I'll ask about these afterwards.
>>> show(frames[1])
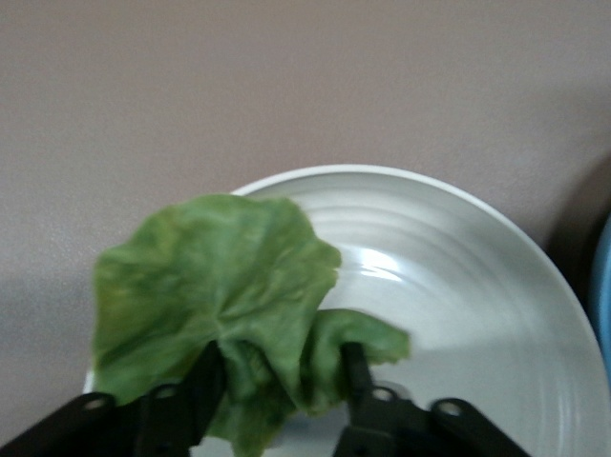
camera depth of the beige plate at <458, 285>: 153 millimeters
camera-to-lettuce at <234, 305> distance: 135 millimeters
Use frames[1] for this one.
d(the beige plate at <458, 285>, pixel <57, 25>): 211 millimeters
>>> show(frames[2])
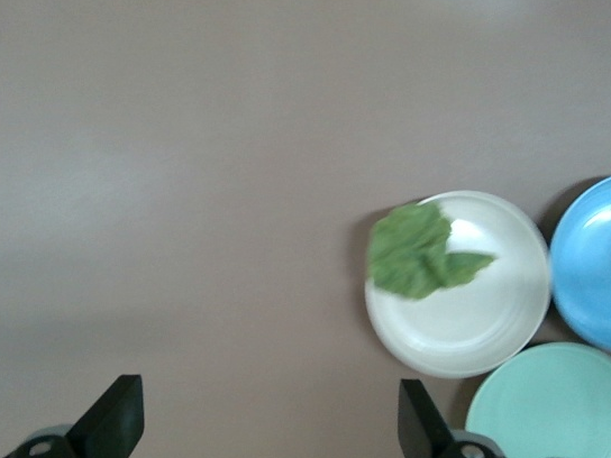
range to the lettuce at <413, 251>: 464 millimeters
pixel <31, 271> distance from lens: 464 millimeters
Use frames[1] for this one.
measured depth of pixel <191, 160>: 165 millimeters
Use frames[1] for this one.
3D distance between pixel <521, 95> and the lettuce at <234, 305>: 162 millimeters
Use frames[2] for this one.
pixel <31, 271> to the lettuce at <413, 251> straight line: 412 millimeters
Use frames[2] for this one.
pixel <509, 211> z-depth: 465 millimeters
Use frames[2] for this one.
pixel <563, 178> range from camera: 491 millimeters
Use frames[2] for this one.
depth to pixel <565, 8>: 483 millimeters
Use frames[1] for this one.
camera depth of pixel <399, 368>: 154 millimeters
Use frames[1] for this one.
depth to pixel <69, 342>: 157 millimeters
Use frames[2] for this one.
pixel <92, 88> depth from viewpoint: 460 millimeters
